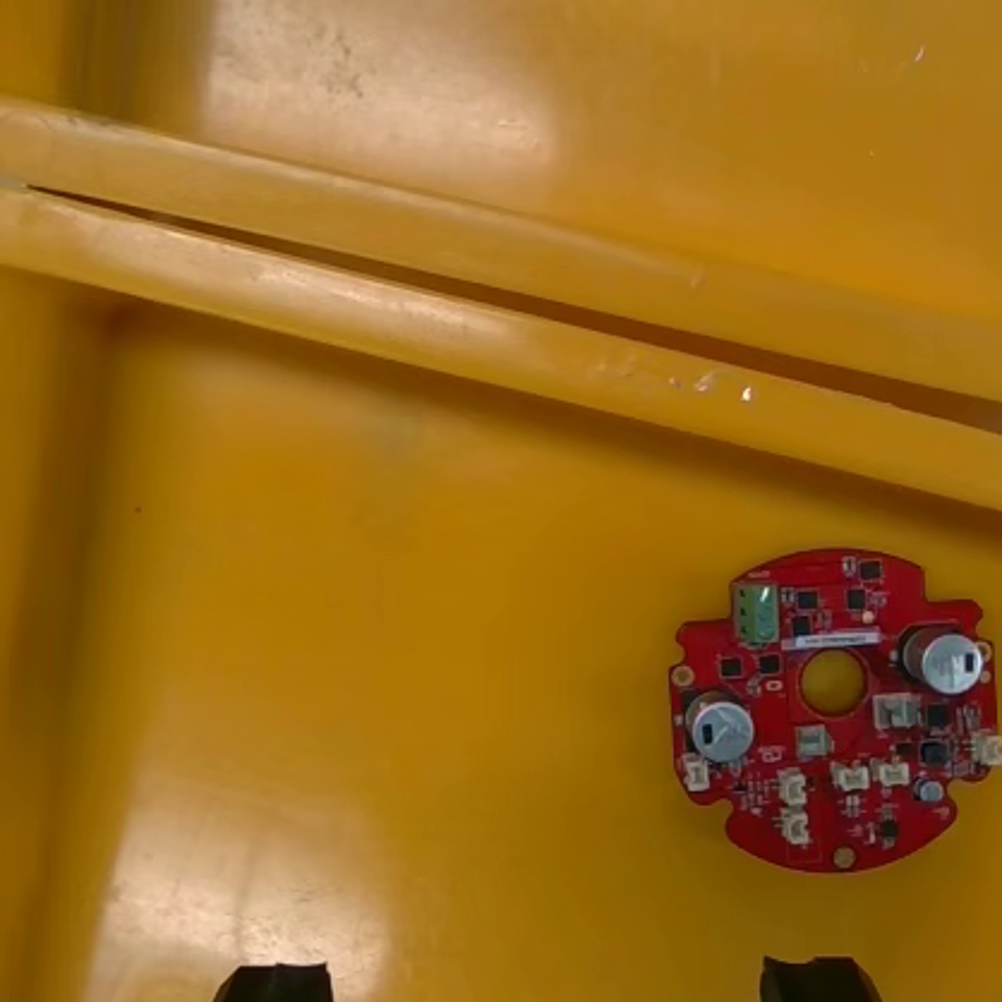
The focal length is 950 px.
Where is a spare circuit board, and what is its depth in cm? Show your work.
Location: (830, 705)
Edge pixels: (673, 723), (996, 697)
Size in the image = √((996 - 673)² + (723 - 697)²) = 324 px
Physical size ≈ 9.1 cm
Distance from the camera = focal length · physical size / size in the image = 950 · 9.1 / 324 = 26.7 cm
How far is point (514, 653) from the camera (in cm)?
26.8
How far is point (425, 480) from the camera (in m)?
0.258
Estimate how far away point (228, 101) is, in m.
0.238
